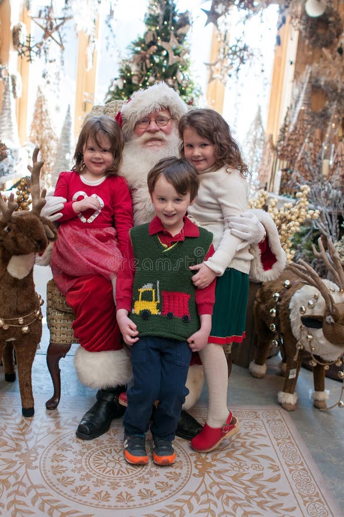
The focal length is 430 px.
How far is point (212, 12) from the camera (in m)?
4.285
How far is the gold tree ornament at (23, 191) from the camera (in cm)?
248.4
